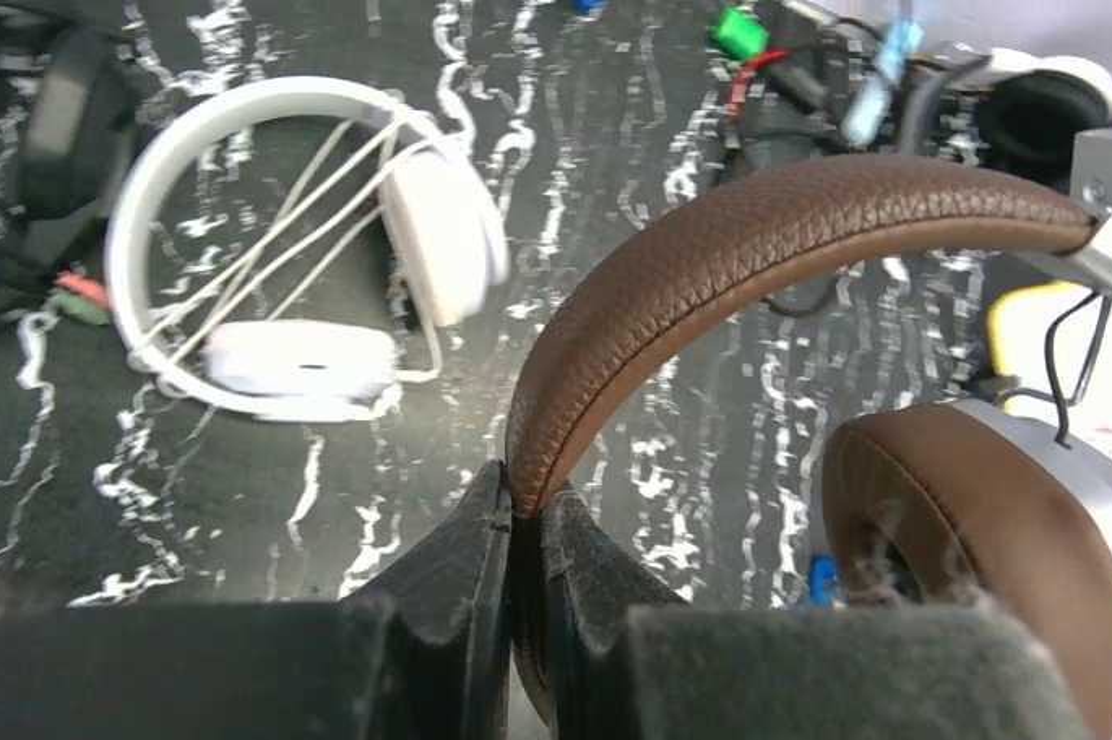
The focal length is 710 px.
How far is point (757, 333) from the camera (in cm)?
52.6
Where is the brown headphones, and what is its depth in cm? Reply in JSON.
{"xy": [825, 215], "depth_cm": 10.4}
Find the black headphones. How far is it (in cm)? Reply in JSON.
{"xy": [7, 239], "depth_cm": 33.2}
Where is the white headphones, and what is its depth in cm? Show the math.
Pixel: (299, 369)
Endpoints: (106, 249), (505, 249)
Apparent size = 505 - 106 = 399 px
Actual size ≈ 19.2 cm
Distance from the camera = focal length × actual size / apparent size = 710 × 19.2 / 399 = 34.2 cm
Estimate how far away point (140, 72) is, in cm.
36.4
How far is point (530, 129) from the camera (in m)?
0.453
